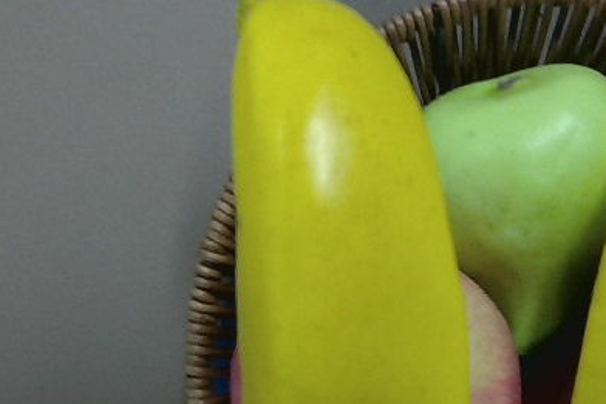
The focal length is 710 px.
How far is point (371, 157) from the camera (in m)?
0.117
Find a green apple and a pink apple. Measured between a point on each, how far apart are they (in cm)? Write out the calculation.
Green apple: pixel (534, 143), depth ≈ 19.1 cm
Pink apple: pixel (495, 378), depth ≈ 18.8 cm
Offset across the image ≈ 6.3 cm
Depth offset = 19.1 − 18.8 = 0.3 cm
Total distance = √(offset across the image² + depth offset²) = √(6.3² + 0.3²) = 6.3 cm
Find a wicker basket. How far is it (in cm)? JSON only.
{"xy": [464, 37], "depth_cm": 23.2}
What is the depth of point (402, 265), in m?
0.115
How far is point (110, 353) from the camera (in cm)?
26.4
